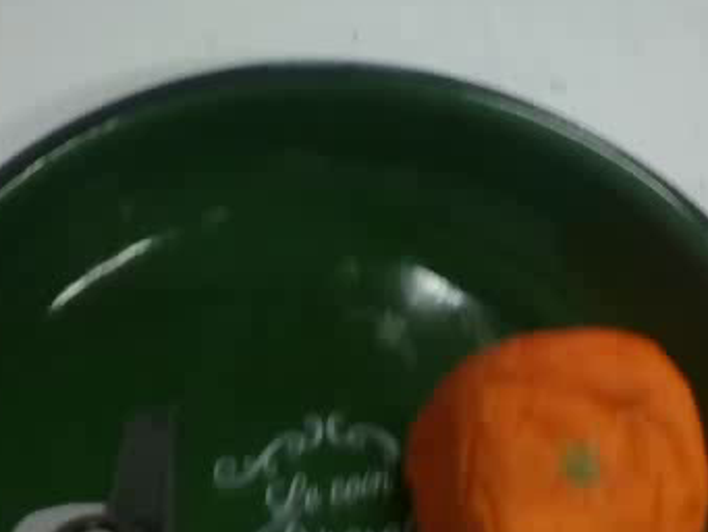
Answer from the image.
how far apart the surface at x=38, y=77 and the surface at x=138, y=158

Roughly 4.8 cm.

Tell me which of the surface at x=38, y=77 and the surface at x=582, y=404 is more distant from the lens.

That's the surface at x=38, y=77.

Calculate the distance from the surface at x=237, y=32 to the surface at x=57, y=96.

They're about 5.0 cm apart.

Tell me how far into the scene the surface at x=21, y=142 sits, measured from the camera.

Its depth is about 31.3 cm.

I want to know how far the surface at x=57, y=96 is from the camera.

About 31.7 cm from the camera.

